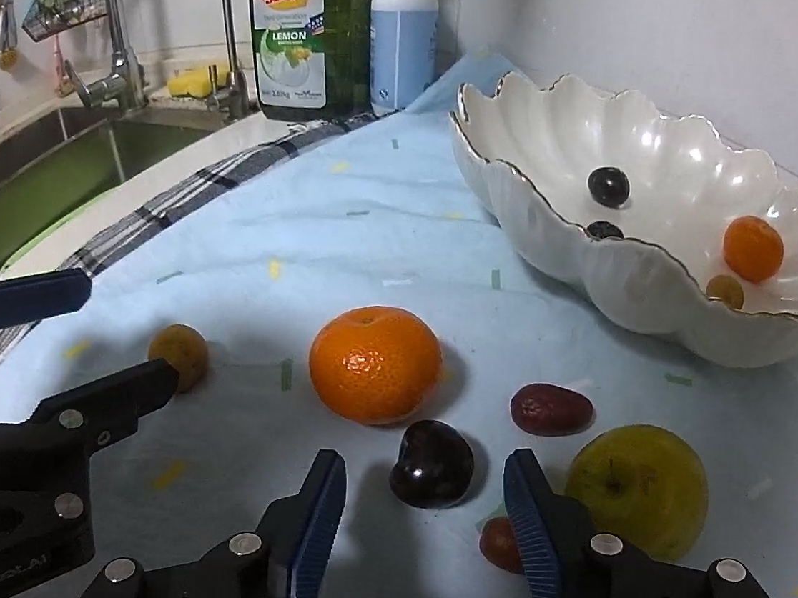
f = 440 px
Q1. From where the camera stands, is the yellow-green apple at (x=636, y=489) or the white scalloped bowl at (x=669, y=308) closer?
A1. The yellow-green apple

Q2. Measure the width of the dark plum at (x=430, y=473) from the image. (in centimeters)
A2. 2.4 cm

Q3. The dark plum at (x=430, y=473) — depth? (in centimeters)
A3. 12.9 cm

